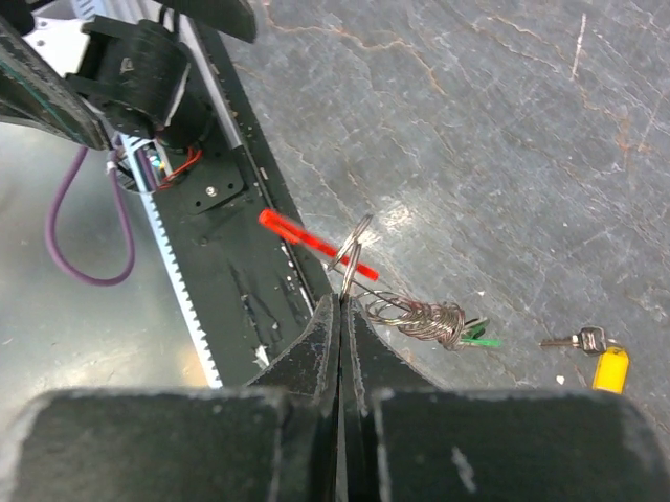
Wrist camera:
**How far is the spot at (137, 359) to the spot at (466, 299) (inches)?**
13.4

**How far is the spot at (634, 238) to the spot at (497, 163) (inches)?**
5.3

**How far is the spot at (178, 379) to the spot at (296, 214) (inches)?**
8.2

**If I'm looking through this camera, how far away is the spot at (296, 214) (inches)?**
18.3

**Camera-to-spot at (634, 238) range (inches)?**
15.1

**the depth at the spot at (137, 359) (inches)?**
18.8

